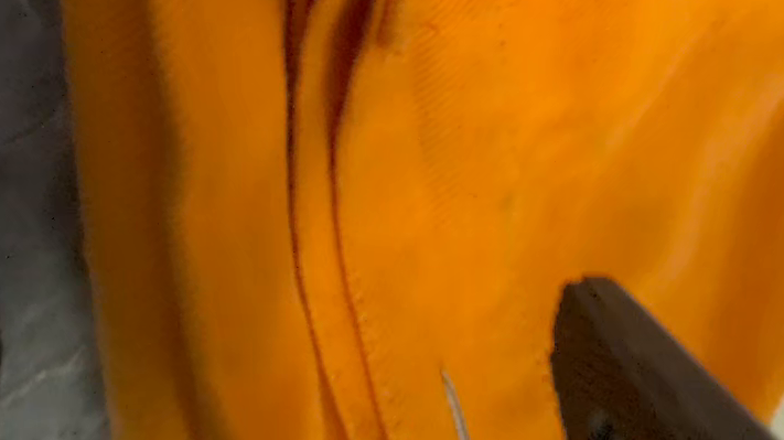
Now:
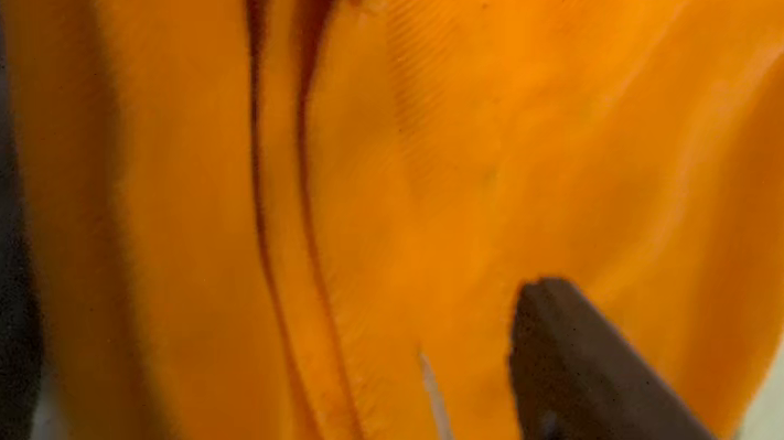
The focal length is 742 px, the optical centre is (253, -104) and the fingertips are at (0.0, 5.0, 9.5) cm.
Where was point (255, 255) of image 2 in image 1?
[291, 276]
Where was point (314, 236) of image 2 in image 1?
[344, 259]
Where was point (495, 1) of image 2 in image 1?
[512, 38]
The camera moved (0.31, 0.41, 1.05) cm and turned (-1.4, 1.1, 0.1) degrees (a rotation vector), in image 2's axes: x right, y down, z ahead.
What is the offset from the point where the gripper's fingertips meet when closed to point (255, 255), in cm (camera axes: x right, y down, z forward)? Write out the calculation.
In image 1: (291, 276)
Lens distortion: small
With the camera's turn undone = (291, 276) rotated by (1.4, -1.1, -0.1) degrees = (277, 253)
Shift in x = 277 - 255 = 22 px
Pixels from centre = 277 - 253 = 24 px
Depth = (focal length * move right - pixels from centre * move ahead) / shift = (742 * 0.31 - 24 * 1.05) / 22 = (230.02 - 25.2) / 22 = 204.82 / 22 = 9.3 cm
Right of the camera ≈ 0.0 cm
Down from the camera ≈ 4.2 cm
From the fingertips = (right, down, depth) - fingertips = (0.0, 4.2, 9.3) - (0.0, 5.0, 9.5) = (0.0, -0.8, -0.2) cm
Between the fingers? yes
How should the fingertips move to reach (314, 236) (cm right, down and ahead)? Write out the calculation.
In image 1: (344, 259)
Lens distortion: small
With the camera's turn undone = (344, 259) rotated by (1.4, -1.1, -0.1) degrees = (329, 236)
Shift in x = 329 - 314 = 15 px
Pixels from centre = 329 - 253 = 76 px
Depth = (focal length * move right - pixels from centre * move ahead) / shift = (742 * 0.31 - 76 * 1.05) / 15 = (230.02 - 79.8) / 15 = 150.22 / 15 = 10.0 cm
Right of the camera ≈ 0.8 cm
Down from the camera ≈ 4.3 cm
From the fingertips = (right, down, depth) - fingertips = (0.8, 4.3, 10.0) - (0.0, 5.0, 9.5) = (0.8, -0.7, 0.5) cm
Between the fingers? maybe
